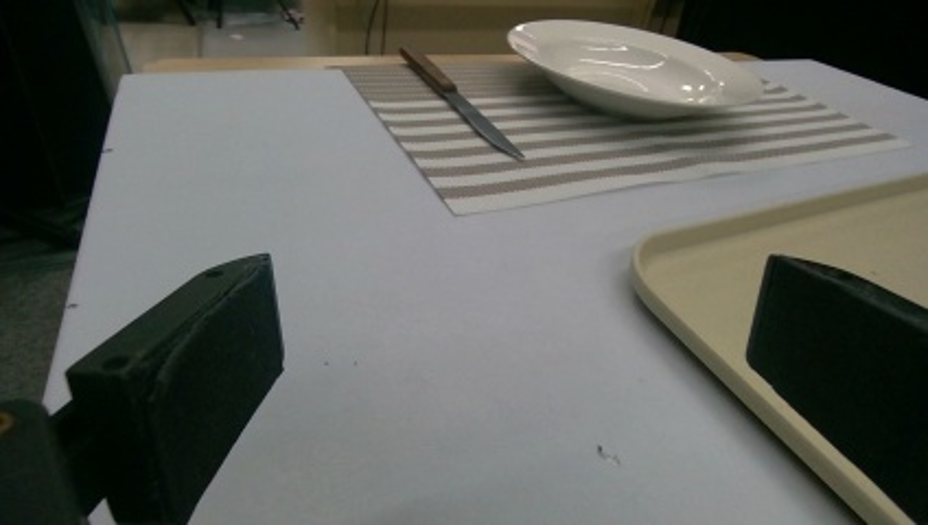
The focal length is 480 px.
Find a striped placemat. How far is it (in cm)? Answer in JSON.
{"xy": [594, 152], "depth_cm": 32.4}
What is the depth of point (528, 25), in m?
0.44
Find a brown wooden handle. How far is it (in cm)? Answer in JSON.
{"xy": [427, 71], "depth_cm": 39.2}
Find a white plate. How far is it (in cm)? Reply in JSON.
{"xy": [642, 75], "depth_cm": 44.5}
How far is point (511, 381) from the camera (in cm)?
16.7
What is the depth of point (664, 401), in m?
0.17
